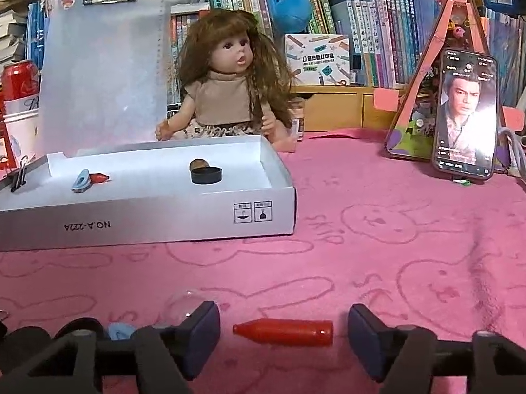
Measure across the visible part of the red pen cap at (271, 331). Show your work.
True size ~ 4.8 cm
Opposite edges: (232, 330), (333, 334)
Size in the image = sqrt((333 - 232)**2 + (334 - 330)**2) = 101 px
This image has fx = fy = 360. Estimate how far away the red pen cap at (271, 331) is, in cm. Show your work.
Distance from the camera = focal length * true size / size in the image = 360 * 4.8 / 101 = 17.1 cm
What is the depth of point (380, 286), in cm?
20.7
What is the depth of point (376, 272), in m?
0.222
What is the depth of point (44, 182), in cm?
39.5
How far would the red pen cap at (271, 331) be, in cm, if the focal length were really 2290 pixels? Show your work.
Distance from the camera = focal length * true size / size in the image = 2290 * 4.8 / 101 = 108.8 cm
